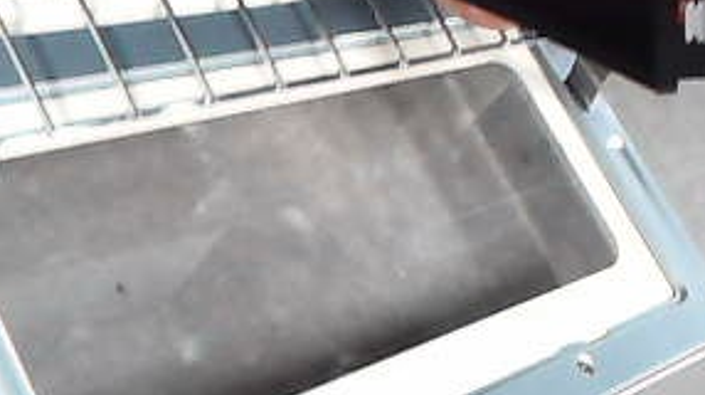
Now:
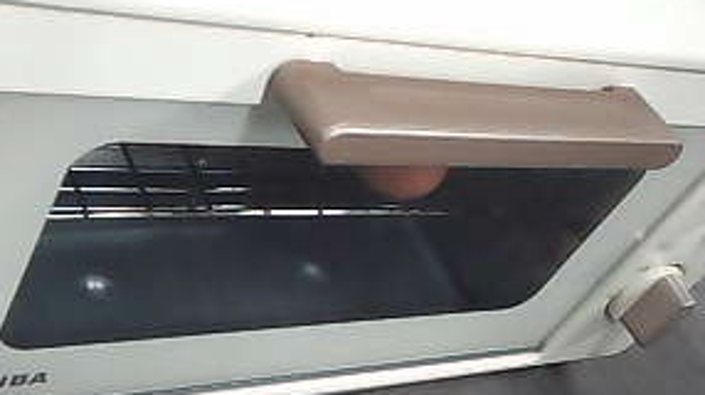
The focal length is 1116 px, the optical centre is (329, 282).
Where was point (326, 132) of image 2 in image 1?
out of view
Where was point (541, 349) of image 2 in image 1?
out of view
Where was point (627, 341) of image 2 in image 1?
out of view
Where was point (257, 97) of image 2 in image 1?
out of view
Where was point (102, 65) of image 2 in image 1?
out of view
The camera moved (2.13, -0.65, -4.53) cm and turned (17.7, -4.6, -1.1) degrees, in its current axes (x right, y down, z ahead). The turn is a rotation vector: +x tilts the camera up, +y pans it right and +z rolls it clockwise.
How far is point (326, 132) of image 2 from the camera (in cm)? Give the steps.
Same point in image 1: out of view, so can't triangulate
Estimated depth: about 26.2 cm
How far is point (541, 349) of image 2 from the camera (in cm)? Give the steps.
Same point in image 1: out of view, so can't triangulate
Estimated depth: about 50.6 cm
